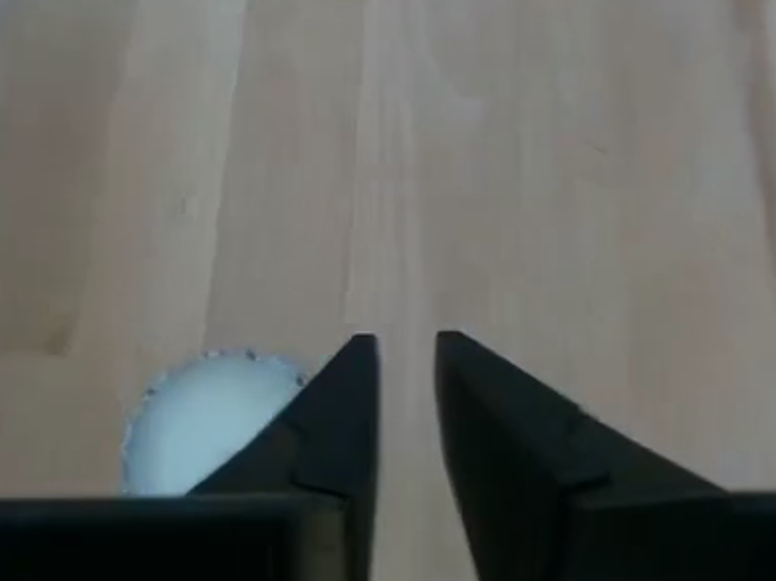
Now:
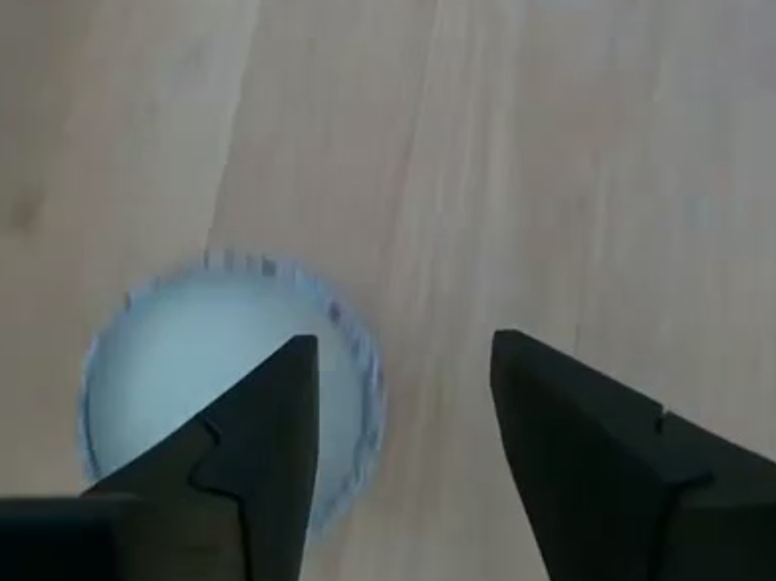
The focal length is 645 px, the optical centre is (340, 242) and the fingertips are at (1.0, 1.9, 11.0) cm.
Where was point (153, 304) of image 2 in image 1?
[171, 387]
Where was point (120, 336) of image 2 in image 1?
[147, 414]
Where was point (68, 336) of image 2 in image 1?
[101, 426]
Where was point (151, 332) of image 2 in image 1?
[170, 408]
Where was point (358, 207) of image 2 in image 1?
[314, 302]
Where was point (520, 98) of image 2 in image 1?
[425, 207]
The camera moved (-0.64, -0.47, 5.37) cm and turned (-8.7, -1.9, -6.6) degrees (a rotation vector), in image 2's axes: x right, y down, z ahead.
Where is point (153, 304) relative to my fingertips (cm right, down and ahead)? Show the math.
In image 1: (171, 387)
Lens distortion: small
Corrected for the turn = (171, 387) rotated by (8.7, 1.9, 6.6) degrees = (187, 268)
Parallax in y = 268 - 304 = -36 px
Pixels from centre = 268 - 242 = 26 px
Depth = (focal length * move down - pixels from centre * move ahead) / parallax = (645 * (-0.47) - 26 * 5.37) / (-36) = (-303.15 - 139.62) / (-36) = -442.77 / (-36) = 12.3 cm
Right of the camera = (x - centre x) * depth / focal length = (153 - 340) * 12.3 / 645 = -3.6 cm
Down from the camera = (y - centre y) * depth / focal length = (304 - 242) * 12.3 / 645 = 1.2 cm
Offset = (right, down, depth) - fingertips = (-3.6, 1.2, 12.3) - (1.0, 1.9, 11.0) = (-4.6, -0.7, 1.3) cm
Between the fingers? maybe
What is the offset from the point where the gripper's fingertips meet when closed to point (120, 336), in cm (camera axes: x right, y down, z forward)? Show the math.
In image 1: (147, 414)
Lens distortion: small
Corrected for the turn = (147, 414) rotated by (8.7, 1.9, 6.6) degrees = (162, 290)
Parallax in y = 290 - 336 = -46 px
Pixels from centre = 290 - 242 = 48 px
Depth = (focal length * move down - pixels from centre * move ahead) / parallax = (645 * (-0.47) - 48 * 5.37) / (-46) = (-303.15 - 257.76) / (-46) = -560.91 / (-46) = 12.2 cm
Right of the camera = (x - centre x) * depth / focal length = (120 - 340) * 12.2 / 645 = -4.2 cm
Down from the camera = (y - centre y) * depth / focal length = (336 - 242) * 12.2 / 645 = 1.8 cm
Offset = (right, down, depth) - fingertips = (-4.2, 1.8, 12.2) - (1.0, 1.9, 11.0) = (-5.2, -0.1, 1.2) cm
Between the fingers? no
